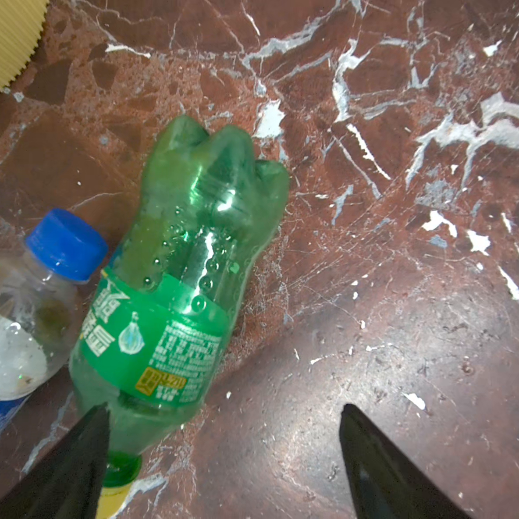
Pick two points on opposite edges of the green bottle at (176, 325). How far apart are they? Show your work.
Actual span ≈ 5.3 cm
Edges: (97, 292), (225, 347)
Apparent span = √((225 − 97)² + (347 − 292)²) = 139 px
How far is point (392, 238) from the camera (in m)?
0.156
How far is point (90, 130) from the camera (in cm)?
17.1
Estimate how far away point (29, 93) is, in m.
0.175
